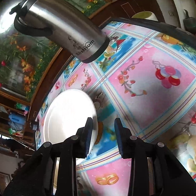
Prompt: Is the camera more than 500 mm away from the white bowl @ (68, 117)? Write 1 for yes and 0 for no.
Response: 0

Prompt: Which one is closer to the lens, the spot at pixel (150, 42) or the spot at pixel (81, 60), in this image? Reply in plain English.
Response: The spot at pixel (150, 42), I think.

Prompt: Is the spot at pixel (40, 130) more in the foreground than the spot at pixel (160, 38)? Write 1 for yes and 0 for no.
Response: 0

Prompt: Please report the distance between the lens and the spot at pixel (82, 117). Reply in plain English.
Response: 189 mm, roughly.

